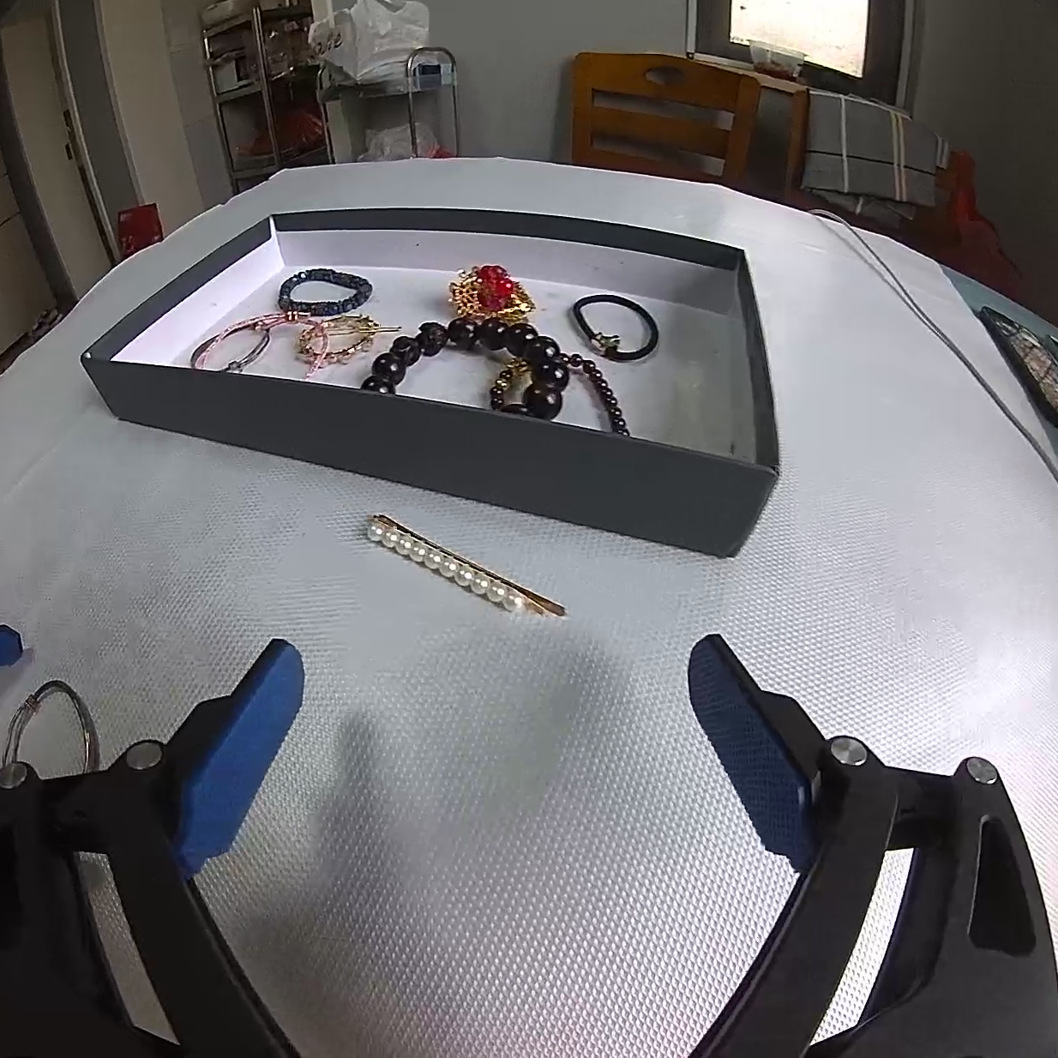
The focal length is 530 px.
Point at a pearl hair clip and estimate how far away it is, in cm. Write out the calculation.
Position in the image: (385, 529)
Edge pixels: (368, 523), (547, 614)
Span in the image = √((547 − 368)² + (614 − 523)²) = 201 px
True span ≈ 6.3 cm
Depth = focal length × true span ÷ span in the image = 530 × 6.3 ÷ 201 = 16.6 cm
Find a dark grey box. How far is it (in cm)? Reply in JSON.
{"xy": [599, 479], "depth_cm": 14.8}
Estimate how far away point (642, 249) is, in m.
0.24
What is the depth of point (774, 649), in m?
0.13
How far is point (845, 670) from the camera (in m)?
0.13
